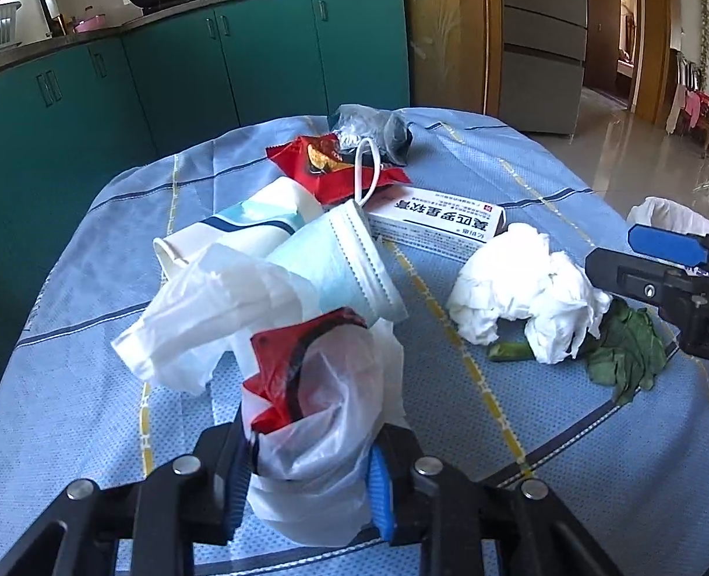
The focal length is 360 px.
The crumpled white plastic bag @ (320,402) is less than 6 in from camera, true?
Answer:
Yes
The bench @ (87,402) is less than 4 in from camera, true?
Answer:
No
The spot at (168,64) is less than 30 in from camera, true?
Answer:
No
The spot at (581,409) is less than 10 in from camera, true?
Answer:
Yes
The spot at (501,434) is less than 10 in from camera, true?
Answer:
Yes
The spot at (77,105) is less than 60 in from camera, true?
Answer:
Yes
